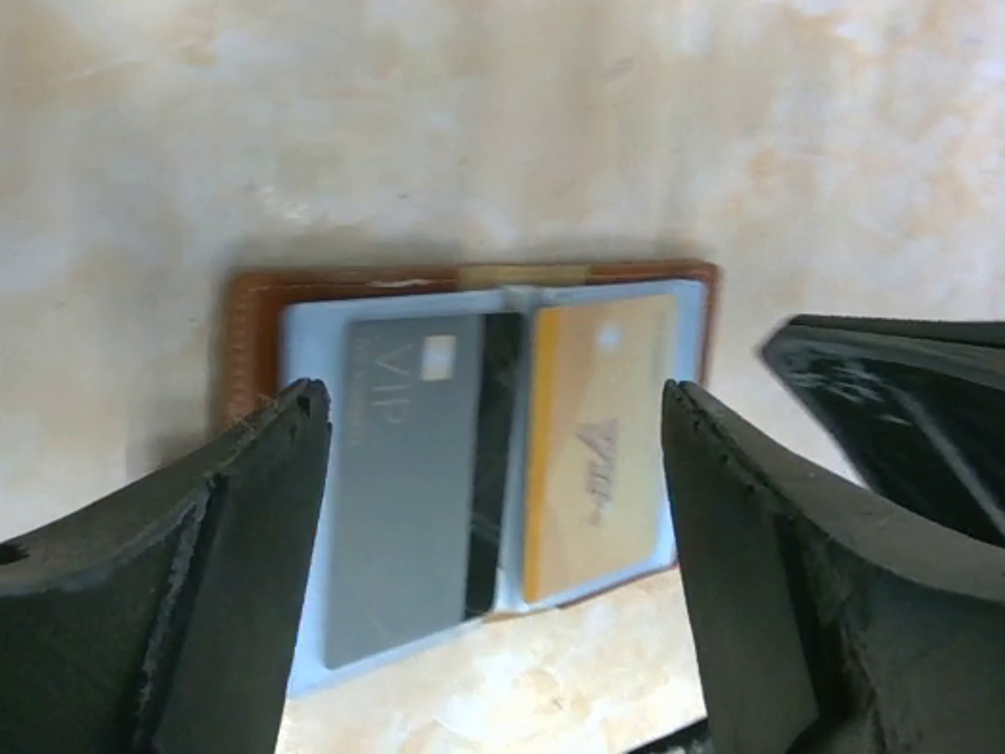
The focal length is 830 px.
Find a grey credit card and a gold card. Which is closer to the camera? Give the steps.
Grey credit card: at (414, 360), depth ≈ 19.5 cm
Gold card: at (605, 343), depth ≈ 23.4 cm
Comparison: 19.5 < 23.4
Answer: grey credit card
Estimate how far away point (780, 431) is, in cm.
30.9
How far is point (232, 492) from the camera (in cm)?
9.5
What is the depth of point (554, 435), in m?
0.228
